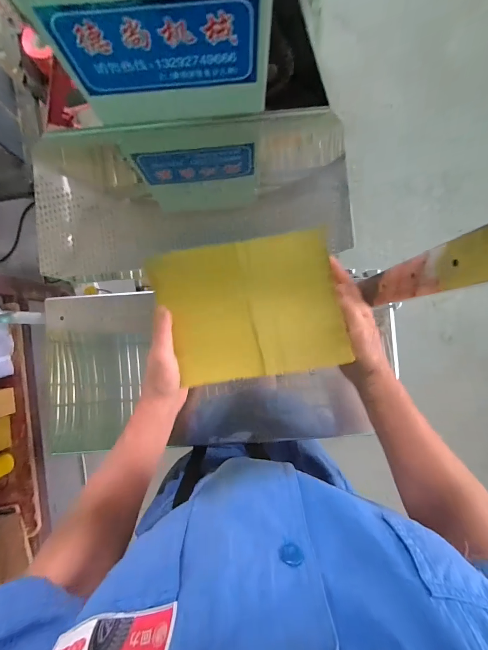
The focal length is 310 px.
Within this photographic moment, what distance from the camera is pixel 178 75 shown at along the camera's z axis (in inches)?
16.21

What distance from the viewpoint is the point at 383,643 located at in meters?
0.17

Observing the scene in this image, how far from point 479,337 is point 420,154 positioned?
842 mm

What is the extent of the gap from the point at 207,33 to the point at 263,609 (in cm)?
54.0

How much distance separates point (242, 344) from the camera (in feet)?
1.19

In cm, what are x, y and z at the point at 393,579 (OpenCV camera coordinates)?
(9.2, 15.7, 18.9)

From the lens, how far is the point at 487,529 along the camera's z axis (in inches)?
11.58

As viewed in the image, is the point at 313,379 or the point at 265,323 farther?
the point at 313,379

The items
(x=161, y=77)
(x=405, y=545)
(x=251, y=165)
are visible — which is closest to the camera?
(x=405, y=545)

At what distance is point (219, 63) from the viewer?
1.310ft

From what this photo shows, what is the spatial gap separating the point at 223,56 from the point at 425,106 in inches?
49.95

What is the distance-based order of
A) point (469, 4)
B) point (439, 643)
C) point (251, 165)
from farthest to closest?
point (469, 4) → point (251, 165) → point (439, 643)

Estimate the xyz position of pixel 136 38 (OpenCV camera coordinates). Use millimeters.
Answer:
(-127, -336, 359)

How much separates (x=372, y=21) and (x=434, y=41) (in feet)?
0.76

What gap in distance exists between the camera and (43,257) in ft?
2.72

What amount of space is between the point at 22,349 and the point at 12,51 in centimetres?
110.0

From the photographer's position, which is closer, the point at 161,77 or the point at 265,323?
the point at 265,323

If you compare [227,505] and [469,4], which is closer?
[227,505]

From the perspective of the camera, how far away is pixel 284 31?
488mm

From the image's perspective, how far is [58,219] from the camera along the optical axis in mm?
860

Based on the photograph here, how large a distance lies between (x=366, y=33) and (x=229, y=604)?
5.298 ft

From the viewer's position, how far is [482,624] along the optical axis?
6.78 inches

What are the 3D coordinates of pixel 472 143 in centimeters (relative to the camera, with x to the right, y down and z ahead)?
(88.2, -70.0, 118.0)
